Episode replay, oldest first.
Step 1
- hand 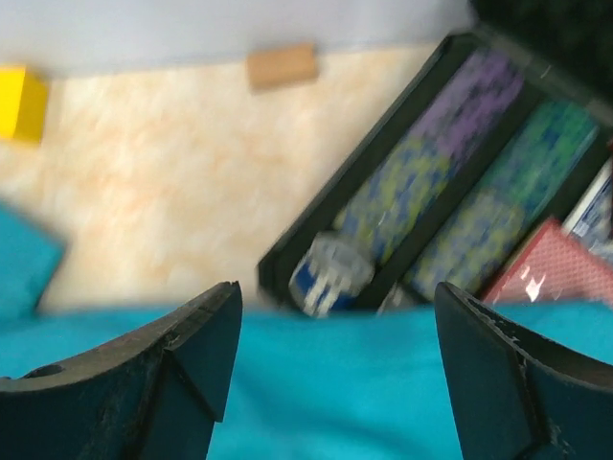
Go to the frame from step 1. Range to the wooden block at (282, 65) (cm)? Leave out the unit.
30.5
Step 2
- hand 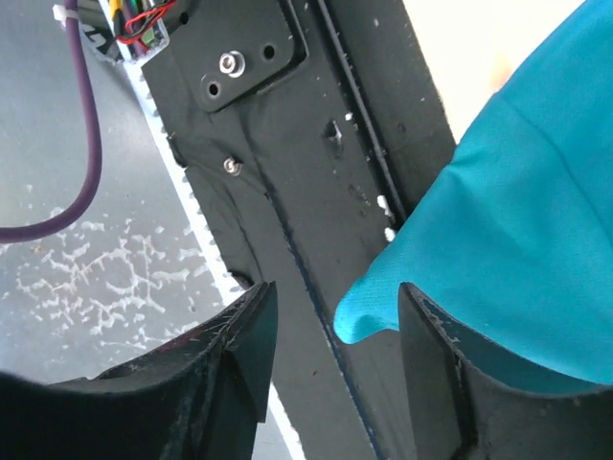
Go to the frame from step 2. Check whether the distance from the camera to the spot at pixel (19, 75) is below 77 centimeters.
Yep.
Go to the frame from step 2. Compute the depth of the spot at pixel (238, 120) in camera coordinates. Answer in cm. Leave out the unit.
23.1
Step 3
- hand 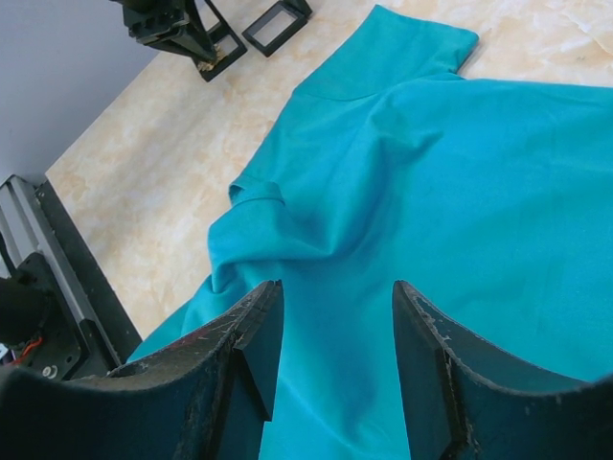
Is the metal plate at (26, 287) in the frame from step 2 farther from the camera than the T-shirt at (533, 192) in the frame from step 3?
Yep.
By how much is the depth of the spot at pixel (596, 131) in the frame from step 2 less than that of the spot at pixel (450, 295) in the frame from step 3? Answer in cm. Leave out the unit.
14.4
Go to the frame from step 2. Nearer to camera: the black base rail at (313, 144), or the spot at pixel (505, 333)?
spot at pixel (505, 333)
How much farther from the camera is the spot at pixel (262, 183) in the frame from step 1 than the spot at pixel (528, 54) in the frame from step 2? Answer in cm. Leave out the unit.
14.5
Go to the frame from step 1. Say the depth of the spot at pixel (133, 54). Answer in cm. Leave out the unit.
32.2
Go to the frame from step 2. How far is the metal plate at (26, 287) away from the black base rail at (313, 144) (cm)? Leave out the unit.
31.6
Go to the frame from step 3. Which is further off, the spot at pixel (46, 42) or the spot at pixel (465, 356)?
spot at pixel (46, 42)
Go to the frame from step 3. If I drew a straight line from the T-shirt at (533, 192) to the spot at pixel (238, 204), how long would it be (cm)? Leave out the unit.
21.4
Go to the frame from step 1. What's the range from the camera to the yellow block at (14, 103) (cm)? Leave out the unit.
31.1
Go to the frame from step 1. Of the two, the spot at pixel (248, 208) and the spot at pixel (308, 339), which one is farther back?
spot at pixel (248, 208)
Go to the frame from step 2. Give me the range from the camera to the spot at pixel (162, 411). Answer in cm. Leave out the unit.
5.6
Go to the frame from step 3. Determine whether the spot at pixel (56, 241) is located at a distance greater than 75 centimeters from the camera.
Nope.
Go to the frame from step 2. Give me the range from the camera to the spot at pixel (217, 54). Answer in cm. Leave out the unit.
22.2
